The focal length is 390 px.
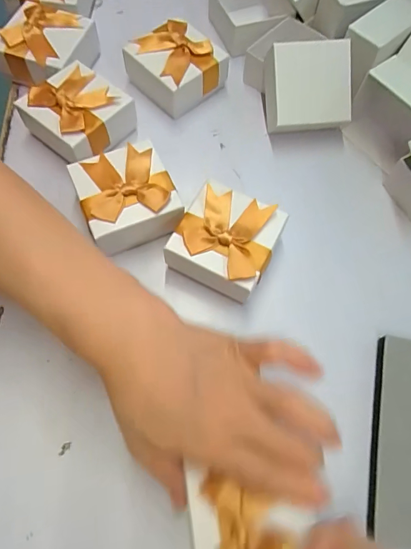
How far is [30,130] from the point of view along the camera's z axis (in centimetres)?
35.0

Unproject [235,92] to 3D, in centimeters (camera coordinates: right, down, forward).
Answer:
(3.0, -18.2, 38.8)

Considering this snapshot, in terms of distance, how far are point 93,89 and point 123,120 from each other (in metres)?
0.034

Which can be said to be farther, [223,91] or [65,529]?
[223,91]

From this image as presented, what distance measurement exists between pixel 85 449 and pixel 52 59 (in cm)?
32.1

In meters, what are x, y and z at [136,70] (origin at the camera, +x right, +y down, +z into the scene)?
(-0.063, -0.188, 0.361)

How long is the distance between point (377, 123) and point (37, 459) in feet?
1.228

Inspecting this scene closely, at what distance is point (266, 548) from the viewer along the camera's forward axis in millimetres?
210

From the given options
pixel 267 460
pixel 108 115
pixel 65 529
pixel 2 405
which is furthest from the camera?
pixel 108 115

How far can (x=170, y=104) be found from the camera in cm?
35.9

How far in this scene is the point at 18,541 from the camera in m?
0.239

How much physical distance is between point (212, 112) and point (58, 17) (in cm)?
16.4

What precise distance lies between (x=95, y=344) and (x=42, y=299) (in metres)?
0.037

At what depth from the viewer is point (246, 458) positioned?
20.9cm

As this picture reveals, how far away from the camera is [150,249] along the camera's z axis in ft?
1.066

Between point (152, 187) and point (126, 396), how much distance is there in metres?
0.152

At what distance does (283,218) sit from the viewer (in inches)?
11.51

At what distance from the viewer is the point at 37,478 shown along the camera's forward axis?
253mm

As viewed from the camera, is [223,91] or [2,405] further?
[223,91]

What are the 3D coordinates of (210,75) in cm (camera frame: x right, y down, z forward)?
(0.4, -18.3, 35.8)

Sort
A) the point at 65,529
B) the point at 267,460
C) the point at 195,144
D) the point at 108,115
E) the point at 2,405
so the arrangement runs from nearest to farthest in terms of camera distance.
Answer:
the point at 267,460, the point at 65,529, the point at 2,405, the point at 108,115, the point at 195,144

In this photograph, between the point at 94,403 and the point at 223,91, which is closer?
the point at 94,403

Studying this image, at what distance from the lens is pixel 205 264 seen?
0.908ft
